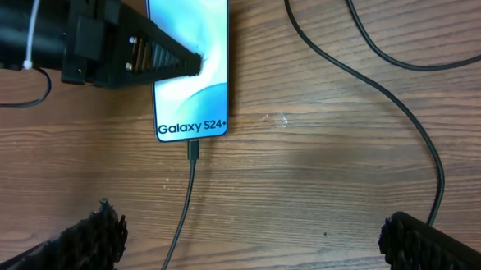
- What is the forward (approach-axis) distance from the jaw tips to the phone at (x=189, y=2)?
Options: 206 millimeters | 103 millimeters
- 206 millimeters
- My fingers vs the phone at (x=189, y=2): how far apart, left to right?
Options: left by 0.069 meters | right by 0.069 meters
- left by 0.069 meters
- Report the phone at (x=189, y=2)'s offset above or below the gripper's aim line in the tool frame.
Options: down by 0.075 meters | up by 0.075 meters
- up by 0.075 meters
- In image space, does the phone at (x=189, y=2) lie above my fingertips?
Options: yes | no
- yes
